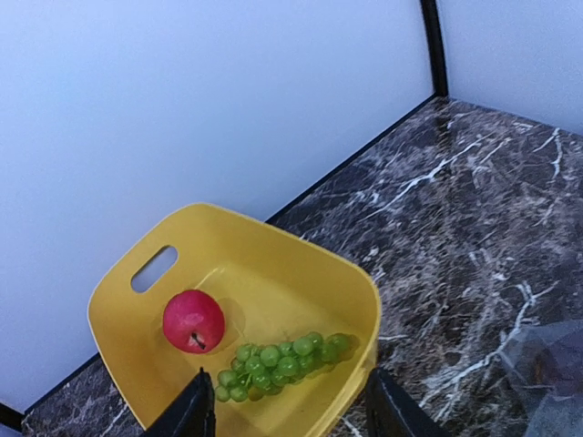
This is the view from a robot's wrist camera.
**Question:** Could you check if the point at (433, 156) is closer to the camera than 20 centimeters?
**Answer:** No.

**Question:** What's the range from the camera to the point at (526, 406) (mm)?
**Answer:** About 190 millimeters.

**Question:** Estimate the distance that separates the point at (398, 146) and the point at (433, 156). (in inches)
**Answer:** About 2.9 inches.

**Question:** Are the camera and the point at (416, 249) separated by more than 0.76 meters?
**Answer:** No.

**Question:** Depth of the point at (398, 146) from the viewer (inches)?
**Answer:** About 21.3 inches.

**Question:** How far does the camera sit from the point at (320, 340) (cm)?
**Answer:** About 27.8 centimeters.

